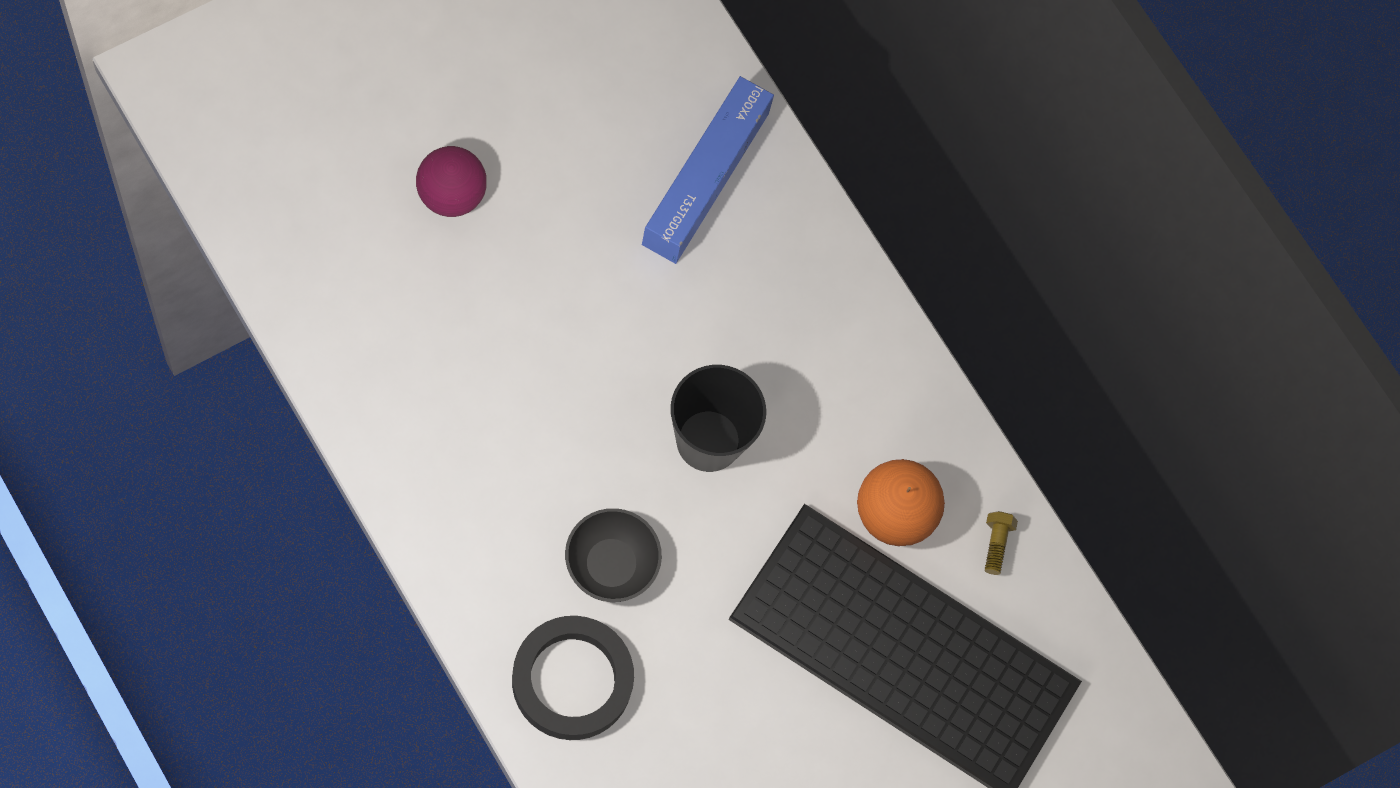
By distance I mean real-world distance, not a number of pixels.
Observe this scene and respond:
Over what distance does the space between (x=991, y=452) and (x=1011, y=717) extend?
0.843 feet

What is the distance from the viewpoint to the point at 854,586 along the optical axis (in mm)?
2402

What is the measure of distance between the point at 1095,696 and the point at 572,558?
49.6 centimetres

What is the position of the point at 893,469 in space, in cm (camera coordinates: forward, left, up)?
(238.9, -17.6, -6.9)

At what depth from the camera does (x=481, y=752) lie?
128.55 inches

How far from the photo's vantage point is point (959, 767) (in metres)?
2.367

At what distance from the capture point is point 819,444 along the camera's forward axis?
8.073ft

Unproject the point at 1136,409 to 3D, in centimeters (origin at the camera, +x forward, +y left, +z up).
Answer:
(268.2, -44.6, -1.6)

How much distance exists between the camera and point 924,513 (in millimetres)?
2378

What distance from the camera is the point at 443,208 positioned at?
2456mm

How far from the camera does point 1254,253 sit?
7.502 ft

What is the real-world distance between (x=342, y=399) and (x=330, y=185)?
0.215 meters

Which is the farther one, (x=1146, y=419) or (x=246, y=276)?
(x=1146, y=419)

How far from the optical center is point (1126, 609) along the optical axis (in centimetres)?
298.6

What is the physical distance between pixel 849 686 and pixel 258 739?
1116mm

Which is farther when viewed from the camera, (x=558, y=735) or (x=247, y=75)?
(x=247, y=75)
